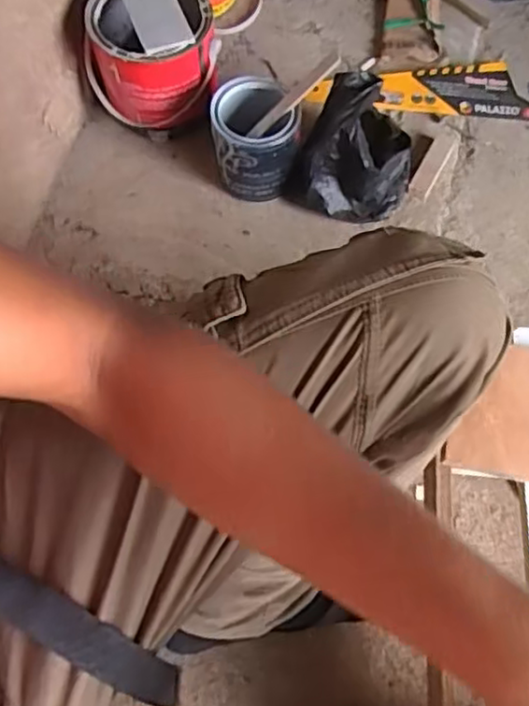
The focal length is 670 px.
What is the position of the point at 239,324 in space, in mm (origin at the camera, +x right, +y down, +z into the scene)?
(-14, -19, 409)

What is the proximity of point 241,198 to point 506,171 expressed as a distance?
37.4 centimetres

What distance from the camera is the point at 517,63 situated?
0.937 meters

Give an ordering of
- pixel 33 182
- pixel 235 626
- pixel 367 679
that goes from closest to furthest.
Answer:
pixel 235 626
pixel 367 679
pixel 33 182

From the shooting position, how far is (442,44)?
0.934 m

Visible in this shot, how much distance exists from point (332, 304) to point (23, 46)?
0.575 meters

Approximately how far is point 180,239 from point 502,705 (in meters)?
0.691

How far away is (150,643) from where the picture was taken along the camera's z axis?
1.395 feet

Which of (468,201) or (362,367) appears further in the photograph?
(468,201)

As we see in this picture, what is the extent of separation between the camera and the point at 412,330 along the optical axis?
15.11 inches

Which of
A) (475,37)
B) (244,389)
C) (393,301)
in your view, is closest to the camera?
(244,389)

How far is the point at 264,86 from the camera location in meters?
0.800

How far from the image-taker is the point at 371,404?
0.397 metres

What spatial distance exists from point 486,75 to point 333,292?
27.92 inches

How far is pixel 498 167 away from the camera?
890 mm

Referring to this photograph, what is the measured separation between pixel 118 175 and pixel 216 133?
18.2cm

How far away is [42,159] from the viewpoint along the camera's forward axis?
2.747 feet

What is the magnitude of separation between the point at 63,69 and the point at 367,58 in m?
0.437

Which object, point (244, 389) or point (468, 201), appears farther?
point (468, 201)

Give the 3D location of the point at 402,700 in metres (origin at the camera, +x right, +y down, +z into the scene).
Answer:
(0.145, 0.348, 0.732)

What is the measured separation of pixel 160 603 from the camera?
1.384ft

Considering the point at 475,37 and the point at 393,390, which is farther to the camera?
the point at 475,37

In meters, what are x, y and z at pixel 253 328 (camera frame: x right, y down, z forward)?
(-0.005, -0.017, 0.406)
